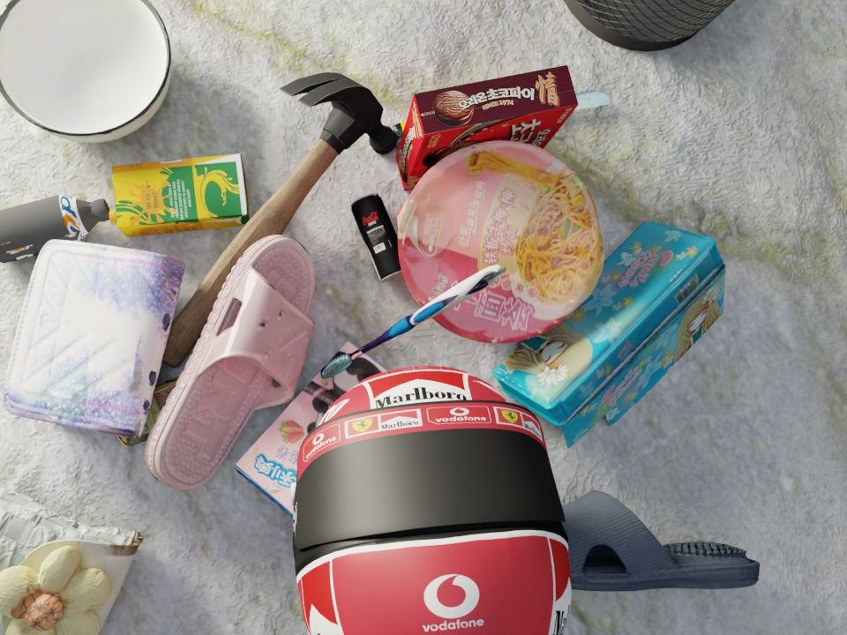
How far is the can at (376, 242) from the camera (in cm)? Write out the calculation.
Edge pixels: (363, 197), (395, 273)
Physical size ≈ 8.0 cm
Apparent size = sqrt((395 - 363)^2 + (273 - 197)^2) = 82 px
Focal length ≈ 810 px
Depth = focal length * physical size / apparent size = 810 * 8.0 / 82 = 79.0 cm
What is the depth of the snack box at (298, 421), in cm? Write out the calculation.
Edge pixels: (365, 355), (270, 499)
Physical size ≈ 15.4 cm
Apparent size = sqrt((365 - 270)^2 + (499 - 355)^2) = 173 px
Depth = focal length * physical size / apparent size = 810 * 15.4 / 173 = 72.1 cm
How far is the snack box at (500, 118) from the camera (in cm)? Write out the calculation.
Edge pixels: (396, 153), (576, 95)
Physical size ≈ 17.2 cm
Apparent size = sqrt((576 - 396)^2 + (153 - 95)^2) = 189 px
Depth = focal length * physical size / apparent size = 810 * 17.2 / 189 = 73.7 cm
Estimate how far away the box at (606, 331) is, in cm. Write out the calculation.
Edge pixels: (537, 413), (714, 239)
Physical size ≈ 23.9 cm
Apparent size = sqrt((714 - 537)^2 + (413 - 239)^2) = 248 px
Depth = focal length * physical size / apparent size = 810 * 23.9 / 248 = 78.1 cm
